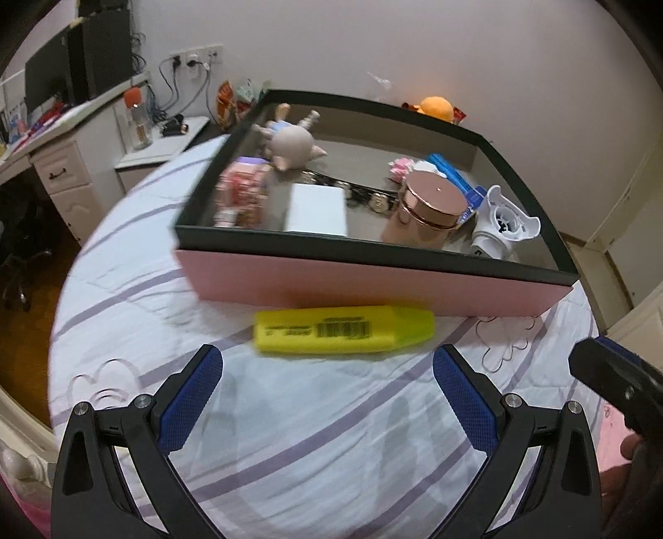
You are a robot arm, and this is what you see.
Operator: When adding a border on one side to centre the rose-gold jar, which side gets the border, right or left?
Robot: right
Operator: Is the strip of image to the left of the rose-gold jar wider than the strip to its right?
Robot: yes
